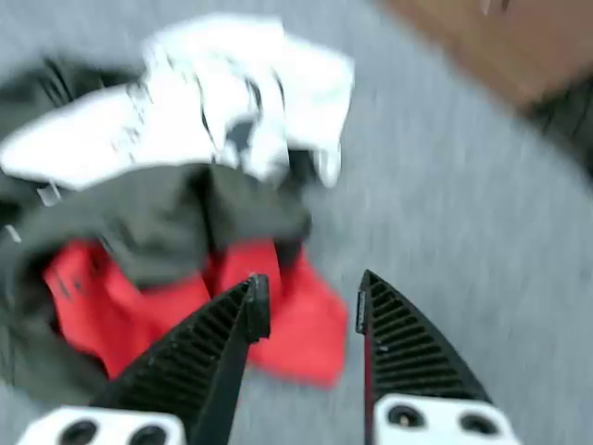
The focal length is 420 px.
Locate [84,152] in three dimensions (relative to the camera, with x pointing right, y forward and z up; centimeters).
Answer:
(-12.0, 25.3, 3.8)

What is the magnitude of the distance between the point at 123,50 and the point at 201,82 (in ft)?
0.273

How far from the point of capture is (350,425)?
0.899 feet

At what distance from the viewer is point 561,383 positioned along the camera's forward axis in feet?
0.967

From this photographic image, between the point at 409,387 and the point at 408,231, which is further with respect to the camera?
the point at 408,231

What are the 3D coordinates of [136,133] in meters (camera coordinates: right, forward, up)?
(-0.090, 0.256, 0.050)

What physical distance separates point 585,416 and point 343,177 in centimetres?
23.8

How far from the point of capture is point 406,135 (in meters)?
0.314

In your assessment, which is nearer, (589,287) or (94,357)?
(94,357)

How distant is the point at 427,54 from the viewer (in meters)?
0.328

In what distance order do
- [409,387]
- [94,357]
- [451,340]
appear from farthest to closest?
[451,340] → [94,357] → [409,387]

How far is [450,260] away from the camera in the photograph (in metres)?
0.300

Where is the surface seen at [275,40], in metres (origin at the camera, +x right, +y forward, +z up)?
(-0.007, 0.298, 0.124)

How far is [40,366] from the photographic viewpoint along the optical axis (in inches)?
9.40

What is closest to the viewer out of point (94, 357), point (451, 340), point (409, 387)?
point (409, 387)

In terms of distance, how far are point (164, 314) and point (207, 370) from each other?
13.6cm

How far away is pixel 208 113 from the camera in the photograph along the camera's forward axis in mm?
257

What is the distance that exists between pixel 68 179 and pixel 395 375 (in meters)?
0.228

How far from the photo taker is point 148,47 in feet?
0.997

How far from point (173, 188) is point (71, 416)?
0.474 ft

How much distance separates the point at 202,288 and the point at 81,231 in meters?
0.068

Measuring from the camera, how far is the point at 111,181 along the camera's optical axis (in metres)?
0.224
